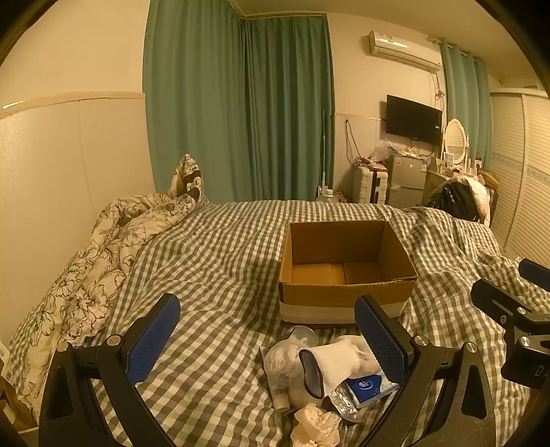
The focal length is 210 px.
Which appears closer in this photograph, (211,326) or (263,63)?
(211,326)

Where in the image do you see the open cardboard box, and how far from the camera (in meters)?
(347, 299), 0.285 meters

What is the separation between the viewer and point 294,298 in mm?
302

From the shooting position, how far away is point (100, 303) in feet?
1.087

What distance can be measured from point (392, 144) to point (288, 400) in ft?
7.940

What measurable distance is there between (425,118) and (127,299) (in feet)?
9.122

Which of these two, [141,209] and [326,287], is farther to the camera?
[141,209]

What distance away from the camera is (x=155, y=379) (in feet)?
0.527

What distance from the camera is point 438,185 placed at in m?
1.604

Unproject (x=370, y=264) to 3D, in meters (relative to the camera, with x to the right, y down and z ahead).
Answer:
(0.244, 0.068, 0.456)

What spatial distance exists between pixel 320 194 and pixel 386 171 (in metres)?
0.683

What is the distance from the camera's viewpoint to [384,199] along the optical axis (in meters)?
1.772

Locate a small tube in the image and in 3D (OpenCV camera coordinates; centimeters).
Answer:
[279,395], at (1.6, 20.3, 21.2)

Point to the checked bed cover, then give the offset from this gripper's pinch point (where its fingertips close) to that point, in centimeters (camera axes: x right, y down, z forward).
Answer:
(213, 261), offset (-13.0, 2.9, 37.3)

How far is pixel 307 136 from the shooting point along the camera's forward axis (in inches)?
84.42

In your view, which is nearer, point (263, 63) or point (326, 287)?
point (326, 287)

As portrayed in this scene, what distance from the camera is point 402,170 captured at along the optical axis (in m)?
1.647

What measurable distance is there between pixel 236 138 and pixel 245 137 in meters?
0.348

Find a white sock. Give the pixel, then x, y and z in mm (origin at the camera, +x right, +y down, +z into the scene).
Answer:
[339, 359], at (83, 144, 205)

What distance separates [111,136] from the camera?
1.641ft

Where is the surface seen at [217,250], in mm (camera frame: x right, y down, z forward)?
(-132, 39, 547)
